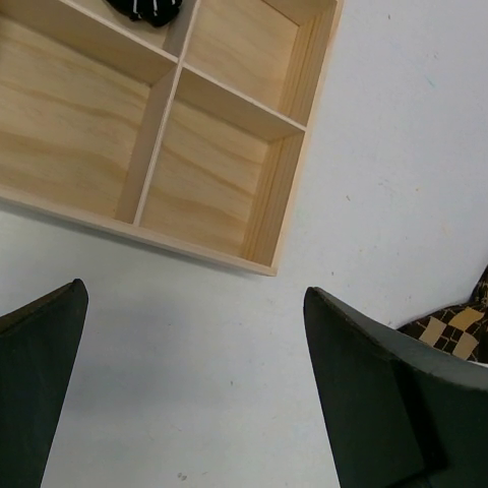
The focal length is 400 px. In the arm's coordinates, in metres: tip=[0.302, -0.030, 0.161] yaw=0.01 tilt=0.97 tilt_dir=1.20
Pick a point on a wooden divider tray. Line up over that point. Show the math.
Wooden divider tray: pixel (56, 139)
Spot straight below the gripper: (100, 269)
Gap right in the picture ≈ -0.030 m
Gap up in the picture ≈ 0.085 m
Picture right, in the arm's axes = (cos(yaw), sin(yaw)) = (cos(0.01), sin(0.01)) = (1.000, 0.010)
Picture up, in the arm's axes = (-sin(yaw), cos(yaw)) = (-0.010, 1.000)
Move = gap right * picture right + gap up * picture up = -0.030 * (1.000, 0.010) + 0.085 * (-0.010, 1.000) = (-0.031, 0.085) m
New position = tip + move = (0.302, -0.030) + (-0.031, 0.085) = (0.271, 0.055) m
Distance to move = sqrt((-0.031)^2 + 0.085^2) = 0.090 m
Lined up already (within 0.02 m)? 0.090 >= 0.02, so no
